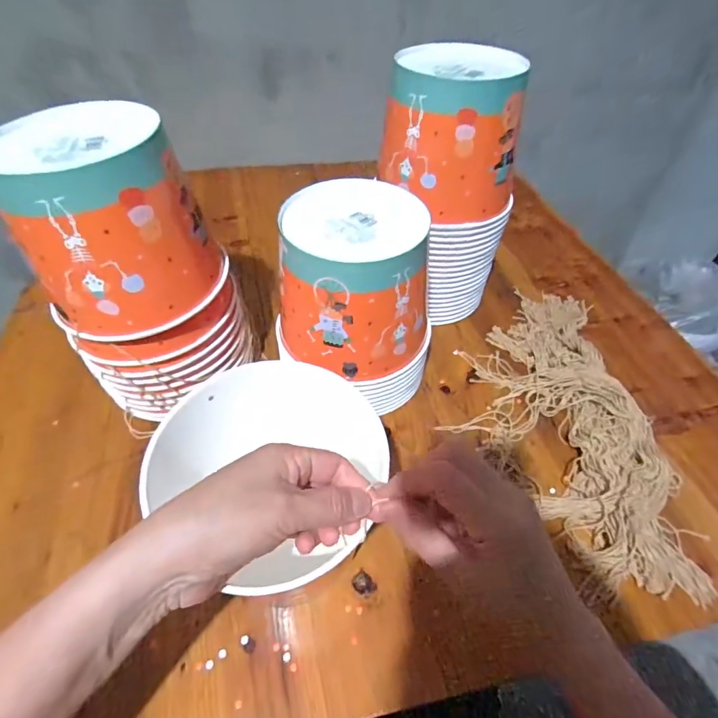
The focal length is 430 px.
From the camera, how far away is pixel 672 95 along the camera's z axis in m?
0.963

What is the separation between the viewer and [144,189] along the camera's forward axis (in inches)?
12.36

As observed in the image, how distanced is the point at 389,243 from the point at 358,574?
280mm

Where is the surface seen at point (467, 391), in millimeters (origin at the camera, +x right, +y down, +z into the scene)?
(126, 37, 495)

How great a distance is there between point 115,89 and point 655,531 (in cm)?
94.8

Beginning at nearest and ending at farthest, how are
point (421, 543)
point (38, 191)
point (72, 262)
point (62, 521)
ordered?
1. point (421, 543)
2. point (38, 191)
3. point (72, 262)
4. point (62, 521)

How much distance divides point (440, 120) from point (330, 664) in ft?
1.536

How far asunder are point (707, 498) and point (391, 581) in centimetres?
31.8

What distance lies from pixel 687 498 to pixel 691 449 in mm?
57

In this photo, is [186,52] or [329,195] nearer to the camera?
[329,195]

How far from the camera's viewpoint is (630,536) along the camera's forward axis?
36.6 cm

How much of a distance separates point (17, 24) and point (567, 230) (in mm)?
908

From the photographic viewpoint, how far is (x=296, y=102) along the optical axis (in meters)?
0.763

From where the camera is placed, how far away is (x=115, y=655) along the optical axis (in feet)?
0.651

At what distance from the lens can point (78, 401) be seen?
0.472 metres

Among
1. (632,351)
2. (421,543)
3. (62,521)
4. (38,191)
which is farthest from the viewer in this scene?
(632,351)

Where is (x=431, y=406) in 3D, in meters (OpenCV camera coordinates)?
(0.081, 0.053, 0.475)

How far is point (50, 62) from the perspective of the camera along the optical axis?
0.664 meters

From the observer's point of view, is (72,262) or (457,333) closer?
(72,262)

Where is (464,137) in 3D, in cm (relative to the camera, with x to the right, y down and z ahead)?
(9.9, -20.9, 40.3)

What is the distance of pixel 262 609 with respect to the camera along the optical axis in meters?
0.348

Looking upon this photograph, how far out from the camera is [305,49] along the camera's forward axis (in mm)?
716
